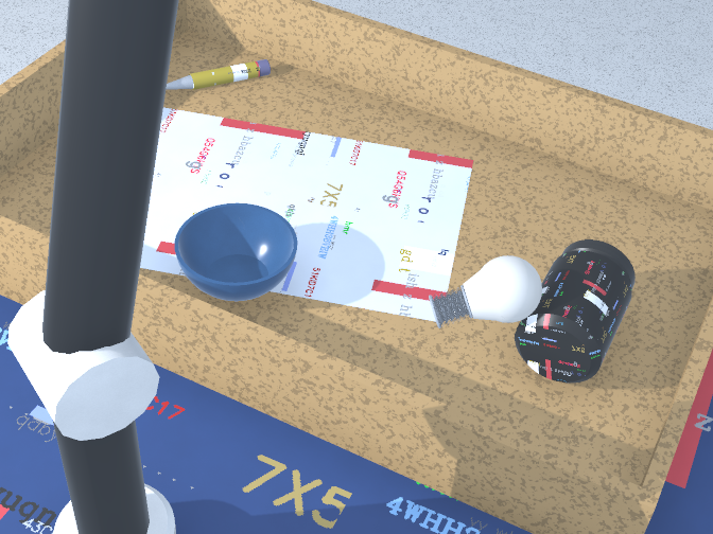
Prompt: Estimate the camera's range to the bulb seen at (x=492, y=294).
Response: 0.735 meters

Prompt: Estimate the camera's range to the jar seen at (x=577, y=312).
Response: 0.744 meters

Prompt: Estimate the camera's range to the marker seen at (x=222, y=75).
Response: 1.022 meters

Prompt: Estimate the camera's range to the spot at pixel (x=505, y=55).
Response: 2.298 meters

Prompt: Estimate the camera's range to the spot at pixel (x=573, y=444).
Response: 0.741 meters

